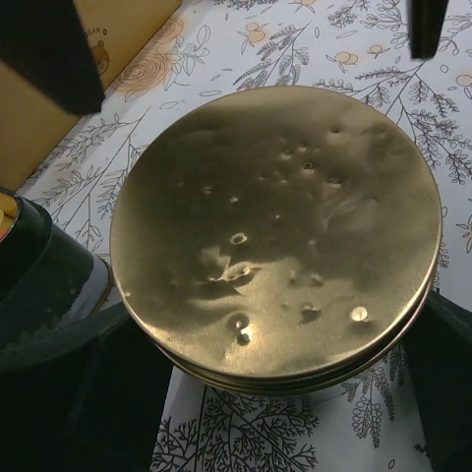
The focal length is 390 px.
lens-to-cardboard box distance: 0.197 m.
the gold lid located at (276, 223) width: 0.079 m.
